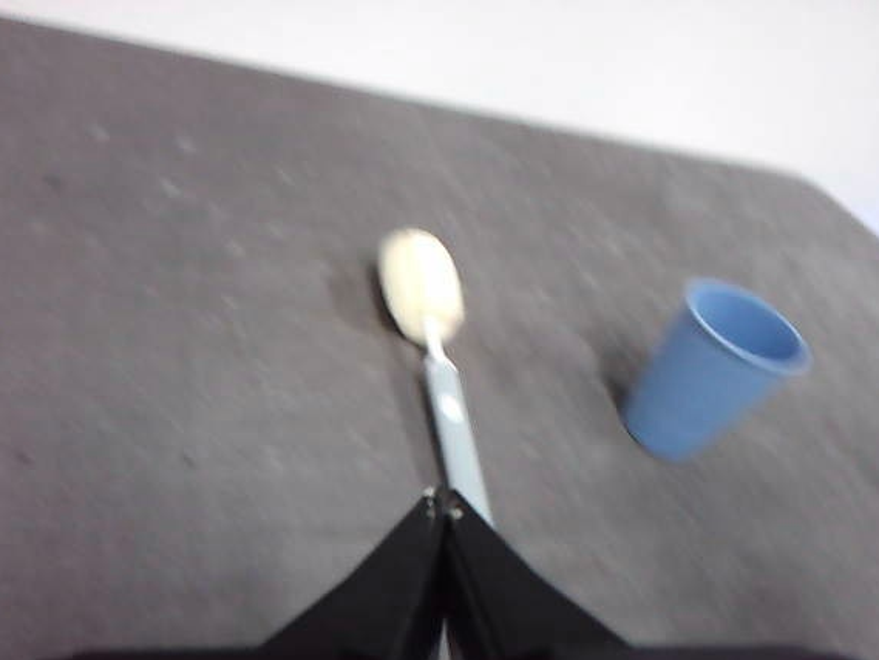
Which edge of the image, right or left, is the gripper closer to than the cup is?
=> left
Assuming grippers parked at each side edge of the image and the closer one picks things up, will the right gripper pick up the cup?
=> yes
